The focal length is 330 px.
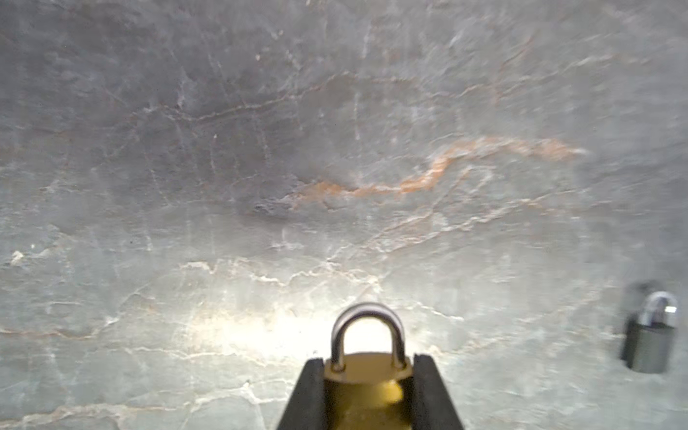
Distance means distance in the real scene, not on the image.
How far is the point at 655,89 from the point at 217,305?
28.5cm

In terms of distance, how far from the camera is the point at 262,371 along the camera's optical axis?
174mm

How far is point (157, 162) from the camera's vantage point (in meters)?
0.151

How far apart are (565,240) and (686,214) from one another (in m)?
0.102

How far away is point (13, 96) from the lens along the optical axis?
0.452 ft

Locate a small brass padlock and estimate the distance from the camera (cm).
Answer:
[367, 403], 8.0 cm

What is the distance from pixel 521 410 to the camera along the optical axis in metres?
0.209

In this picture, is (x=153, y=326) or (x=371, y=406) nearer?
(x=371, y=406)

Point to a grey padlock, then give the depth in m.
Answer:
(649, 334), 0.208 m

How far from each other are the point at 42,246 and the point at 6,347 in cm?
4.3

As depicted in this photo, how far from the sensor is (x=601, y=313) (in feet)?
0.693

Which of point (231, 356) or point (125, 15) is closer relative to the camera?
point (125, 15)

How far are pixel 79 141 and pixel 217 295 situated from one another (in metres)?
0.086

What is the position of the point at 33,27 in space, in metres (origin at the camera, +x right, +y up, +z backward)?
(-0.125, 0.071, -0.135)

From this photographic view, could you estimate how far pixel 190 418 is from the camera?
171 millimetres

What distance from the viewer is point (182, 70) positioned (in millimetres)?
146

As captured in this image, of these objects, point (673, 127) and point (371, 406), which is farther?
point (673, 127)

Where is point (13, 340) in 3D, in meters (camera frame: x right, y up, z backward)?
(-0.141, -0.050, -0.152)

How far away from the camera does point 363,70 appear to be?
0.525ft
